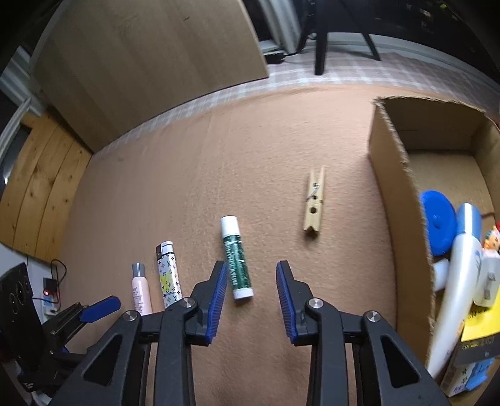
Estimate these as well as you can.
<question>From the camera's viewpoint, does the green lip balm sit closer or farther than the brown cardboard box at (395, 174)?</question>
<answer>farther</answer>
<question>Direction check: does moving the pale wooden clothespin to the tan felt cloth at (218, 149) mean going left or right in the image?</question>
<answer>left</answer>
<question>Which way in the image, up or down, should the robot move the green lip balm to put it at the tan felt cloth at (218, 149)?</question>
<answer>up</answer>
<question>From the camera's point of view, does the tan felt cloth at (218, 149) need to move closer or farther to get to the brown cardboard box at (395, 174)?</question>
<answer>closer</answer>
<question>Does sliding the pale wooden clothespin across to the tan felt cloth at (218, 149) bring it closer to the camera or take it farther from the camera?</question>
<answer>farther</answer>
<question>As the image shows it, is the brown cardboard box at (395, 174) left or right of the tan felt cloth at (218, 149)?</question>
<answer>right</answer>
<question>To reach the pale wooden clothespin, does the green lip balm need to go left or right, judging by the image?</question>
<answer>right</answer>
